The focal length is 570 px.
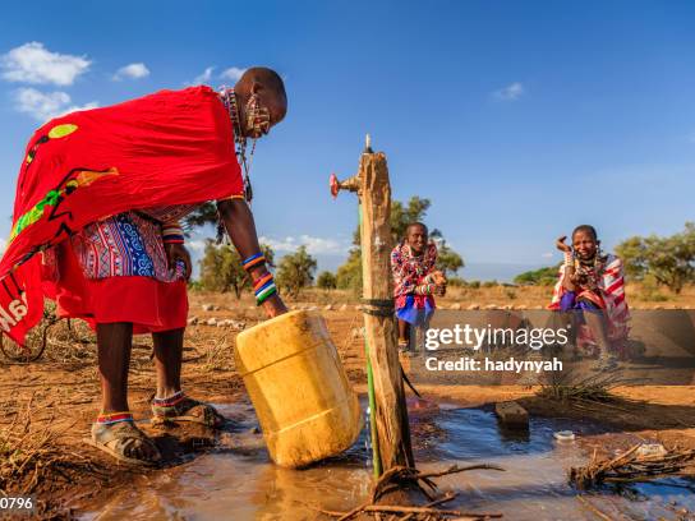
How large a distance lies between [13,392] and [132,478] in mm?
2376

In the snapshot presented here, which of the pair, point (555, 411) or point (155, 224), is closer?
point (155, 224)

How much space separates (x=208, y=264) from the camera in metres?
20.9

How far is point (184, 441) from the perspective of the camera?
10.5 feet

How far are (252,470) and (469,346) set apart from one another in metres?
4.86

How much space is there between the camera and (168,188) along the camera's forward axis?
9.30 ft

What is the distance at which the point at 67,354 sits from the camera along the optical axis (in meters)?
5.88

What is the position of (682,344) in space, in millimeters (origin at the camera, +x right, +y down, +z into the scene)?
(4372, 1091, 7467)

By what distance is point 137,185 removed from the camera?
112 inches

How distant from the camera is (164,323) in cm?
327

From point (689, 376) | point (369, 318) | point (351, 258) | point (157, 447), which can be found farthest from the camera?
point (351, 258)

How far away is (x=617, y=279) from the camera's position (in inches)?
235

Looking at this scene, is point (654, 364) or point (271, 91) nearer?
point (271, 91)

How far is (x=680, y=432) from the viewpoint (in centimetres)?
366

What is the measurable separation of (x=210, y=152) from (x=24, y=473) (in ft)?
5.73

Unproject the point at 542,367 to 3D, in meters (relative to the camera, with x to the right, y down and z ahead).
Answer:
(1.94, 1.06, 5.68)

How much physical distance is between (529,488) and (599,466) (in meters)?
0.34

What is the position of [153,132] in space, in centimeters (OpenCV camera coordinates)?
(-100, -66, 292)

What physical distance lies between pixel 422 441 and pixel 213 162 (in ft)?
6.51

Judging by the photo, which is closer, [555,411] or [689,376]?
[555,411]

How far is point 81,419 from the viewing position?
3.62 m

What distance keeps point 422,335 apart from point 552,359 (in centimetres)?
150

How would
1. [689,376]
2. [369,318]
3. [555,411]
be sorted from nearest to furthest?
1. [369,318]
2. [555,411]
3. [689,376]
